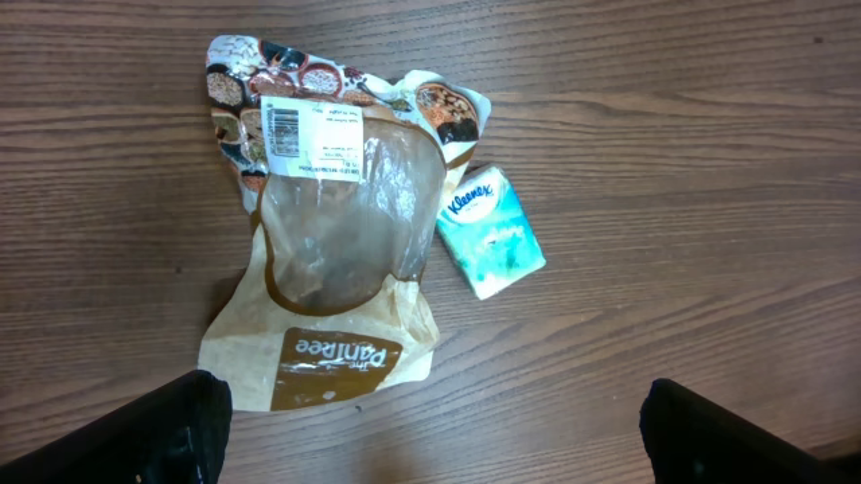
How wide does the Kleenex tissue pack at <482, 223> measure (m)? 0.052 m
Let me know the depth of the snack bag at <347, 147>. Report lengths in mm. 221 mm
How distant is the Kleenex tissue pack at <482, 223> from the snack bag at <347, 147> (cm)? 9.8 cm
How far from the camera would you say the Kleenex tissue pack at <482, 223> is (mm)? 274 mm
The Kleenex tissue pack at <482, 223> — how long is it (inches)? 2.9 in
